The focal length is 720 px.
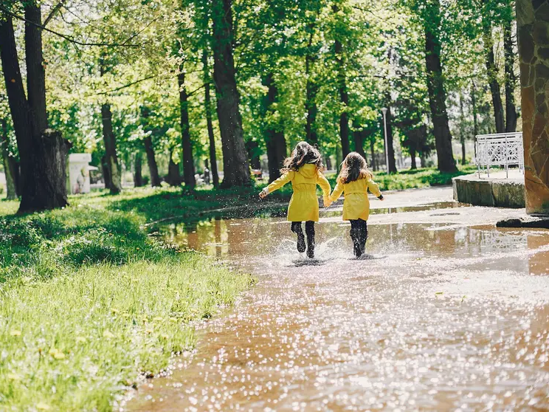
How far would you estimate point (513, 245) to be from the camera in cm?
1004

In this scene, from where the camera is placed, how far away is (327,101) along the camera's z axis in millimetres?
37166

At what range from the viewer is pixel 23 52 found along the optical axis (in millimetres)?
28148

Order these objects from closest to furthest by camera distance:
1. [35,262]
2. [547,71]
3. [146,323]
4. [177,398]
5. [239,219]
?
[177,398] < [146,323] < [35,262] < [547,71] < [239,219]

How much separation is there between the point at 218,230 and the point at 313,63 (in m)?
21.8

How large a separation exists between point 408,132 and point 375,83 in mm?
15155

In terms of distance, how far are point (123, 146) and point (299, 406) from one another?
177 ft

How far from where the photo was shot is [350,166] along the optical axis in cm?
1020

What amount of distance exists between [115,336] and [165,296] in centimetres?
189

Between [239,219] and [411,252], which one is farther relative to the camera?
[239,219]

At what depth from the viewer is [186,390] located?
14.5 feet

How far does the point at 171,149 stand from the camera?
1867 inches

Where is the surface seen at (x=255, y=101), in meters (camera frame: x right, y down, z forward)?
(-1.05, -5.80, 39.96)

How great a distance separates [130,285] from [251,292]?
127 centimetres

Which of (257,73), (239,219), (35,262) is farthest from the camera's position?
(257,73)

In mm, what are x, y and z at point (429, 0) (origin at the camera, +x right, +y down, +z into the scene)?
(6898, -9171, 32224)

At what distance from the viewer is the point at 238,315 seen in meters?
6.54

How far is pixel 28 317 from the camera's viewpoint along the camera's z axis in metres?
5.74

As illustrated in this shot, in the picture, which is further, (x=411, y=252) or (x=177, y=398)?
(x=411, y=252)

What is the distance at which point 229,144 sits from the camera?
89.3ft

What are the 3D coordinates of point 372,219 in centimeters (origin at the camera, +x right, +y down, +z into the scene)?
(211, 29, 1556)

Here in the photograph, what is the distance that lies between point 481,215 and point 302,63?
23404 mm

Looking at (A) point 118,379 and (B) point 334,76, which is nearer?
(A) point 118,379
